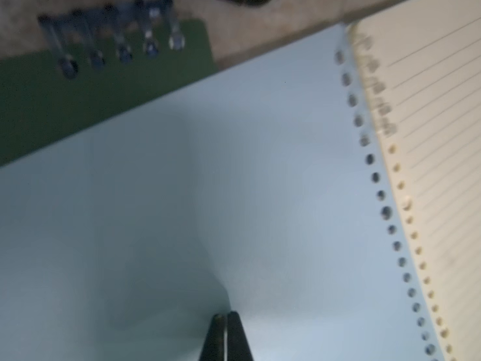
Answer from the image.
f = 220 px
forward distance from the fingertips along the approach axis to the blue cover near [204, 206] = 0.6 in
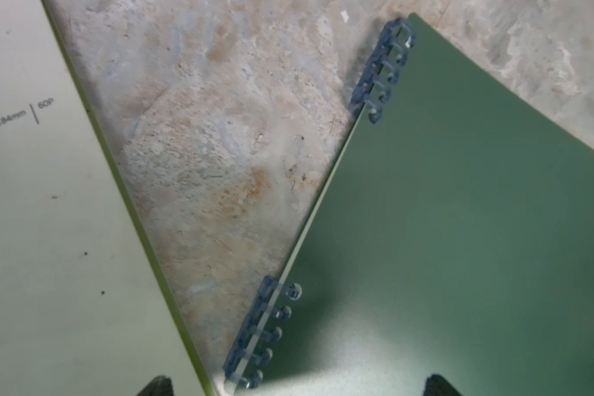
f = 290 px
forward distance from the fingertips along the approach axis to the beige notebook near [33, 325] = 1.0 in
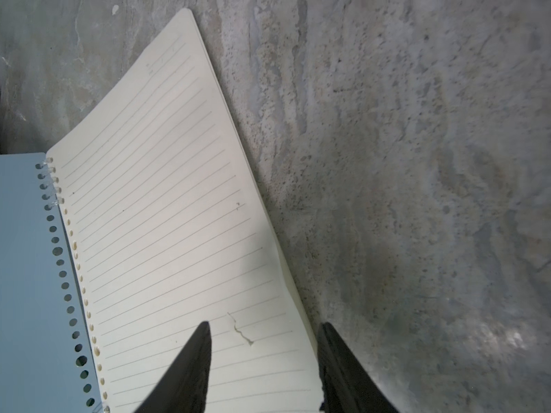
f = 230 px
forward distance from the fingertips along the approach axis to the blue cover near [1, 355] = 1.7 in
